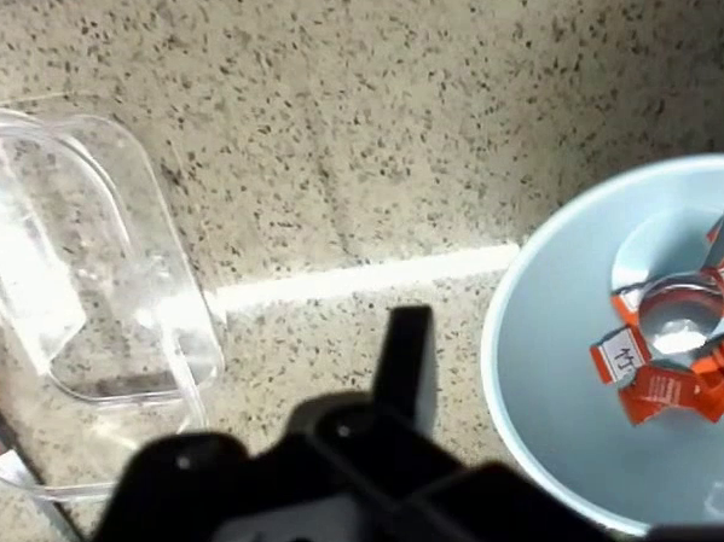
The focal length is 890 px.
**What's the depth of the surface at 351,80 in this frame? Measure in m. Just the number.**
0.401

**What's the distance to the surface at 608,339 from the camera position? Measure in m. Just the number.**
0.414

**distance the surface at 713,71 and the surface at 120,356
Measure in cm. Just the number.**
33.7

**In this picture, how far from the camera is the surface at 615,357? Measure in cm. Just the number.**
41.5

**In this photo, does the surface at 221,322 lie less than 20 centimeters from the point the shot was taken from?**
No

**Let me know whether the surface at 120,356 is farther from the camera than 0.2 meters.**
Yes

